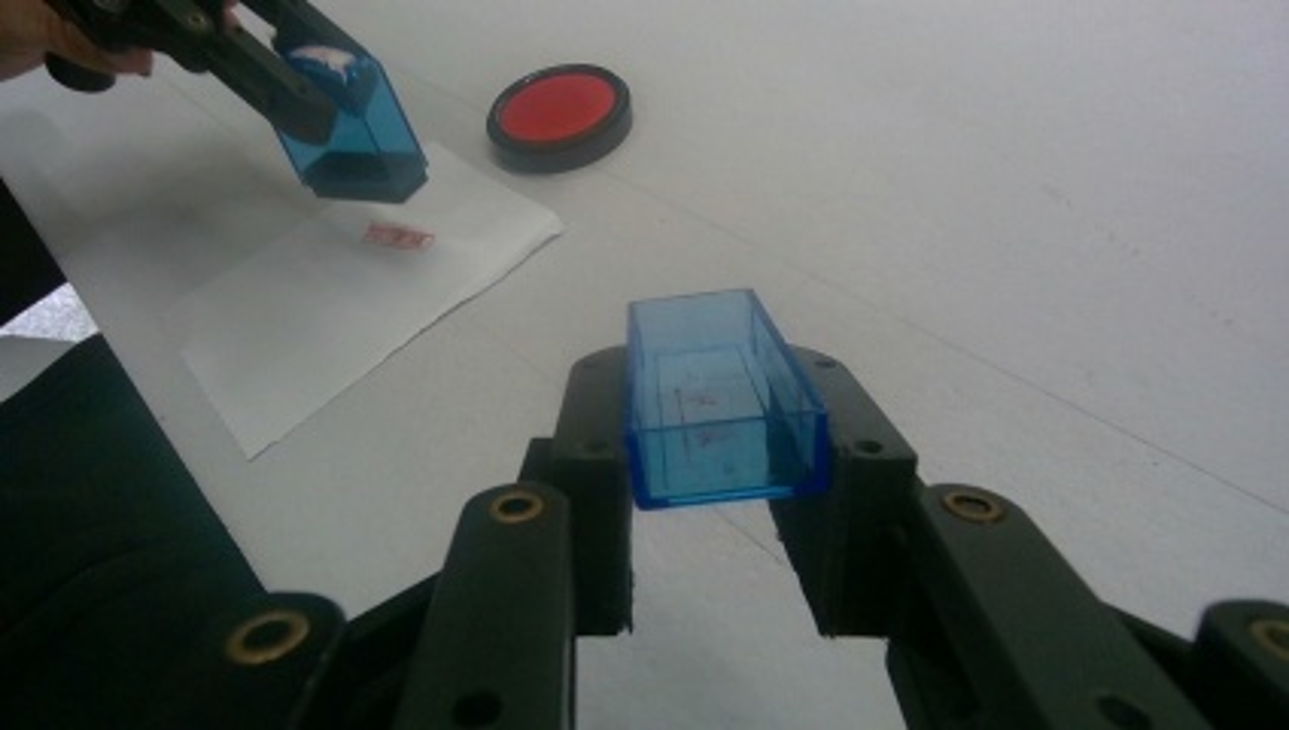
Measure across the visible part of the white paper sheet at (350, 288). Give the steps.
Physical span ≈ 14.7 cm
Edge pixels: (202, 388), (503, 187)
Span in the image = sqrt((503 - 202)^2 + (388 - 187)^2) = 362 px
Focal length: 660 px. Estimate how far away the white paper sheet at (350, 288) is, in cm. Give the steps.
Distance = focal length * physical span / span in the image = 660 * 14.7 / 362 = 26.8 cm
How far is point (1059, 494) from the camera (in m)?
0.18
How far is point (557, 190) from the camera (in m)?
0.29
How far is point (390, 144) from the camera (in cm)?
24.7
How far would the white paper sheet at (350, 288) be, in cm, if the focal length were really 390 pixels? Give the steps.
Distance = focal length * physical span / span in the image = 390 * 14.7 / 362 = 15.8 cm
